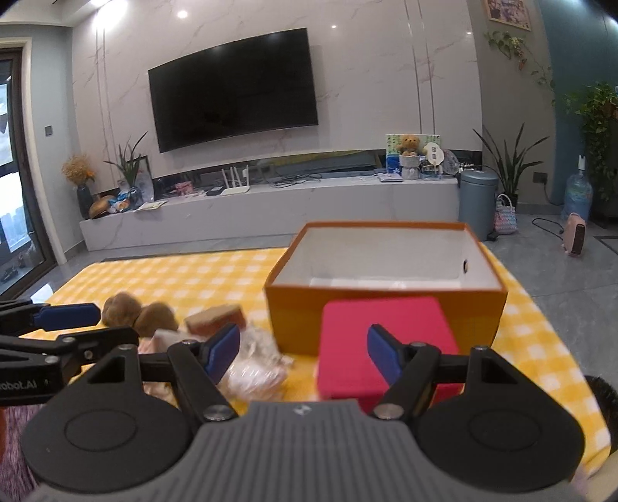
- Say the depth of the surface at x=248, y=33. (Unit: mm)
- 1522 millimeters
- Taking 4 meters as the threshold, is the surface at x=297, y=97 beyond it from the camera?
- no
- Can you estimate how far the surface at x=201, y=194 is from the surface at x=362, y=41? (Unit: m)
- 1.570 meters
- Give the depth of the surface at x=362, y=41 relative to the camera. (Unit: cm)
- 148.1 centimeters
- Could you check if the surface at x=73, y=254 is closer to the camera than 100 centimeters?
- no
